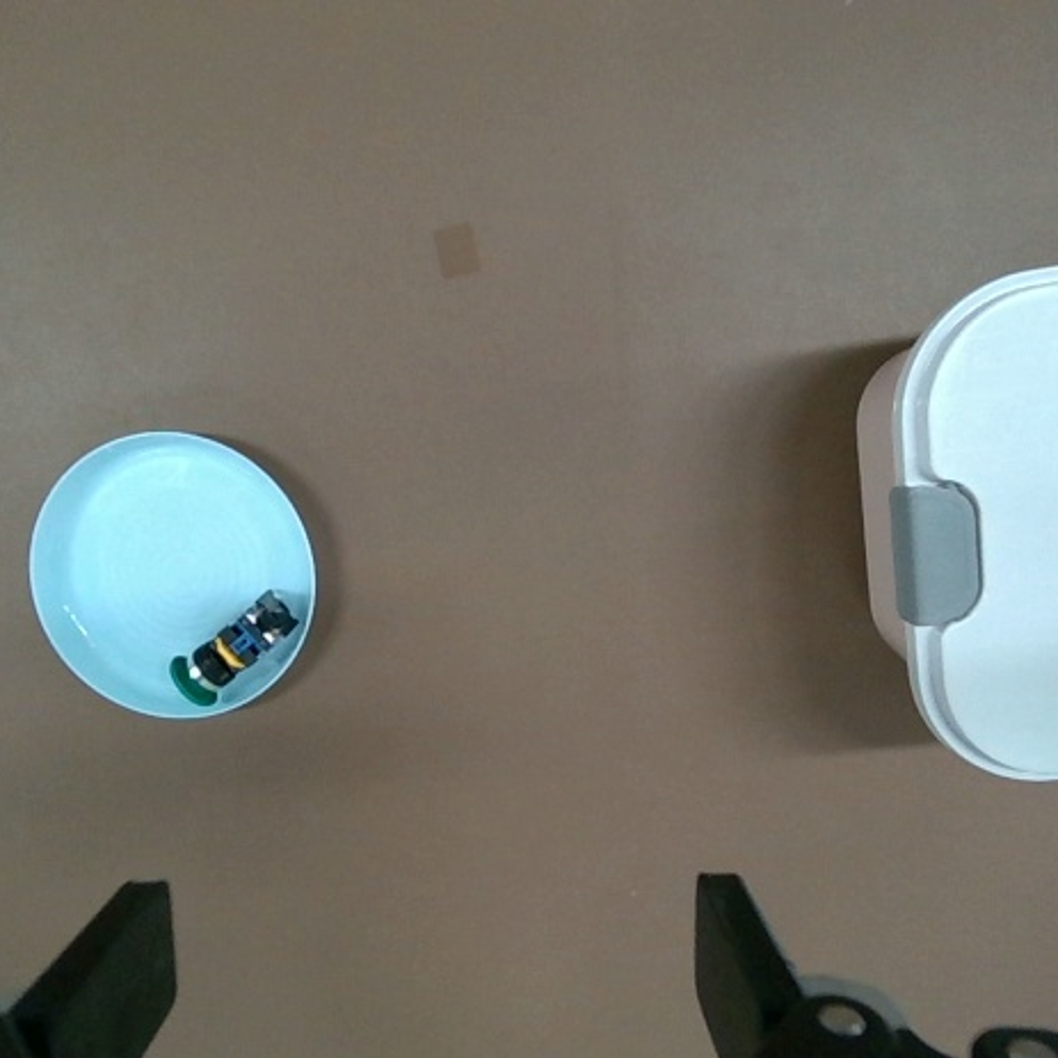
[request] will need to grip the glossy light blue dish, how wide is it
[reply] 185 mm.
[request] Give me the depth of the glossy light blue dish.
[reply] 570 mm.
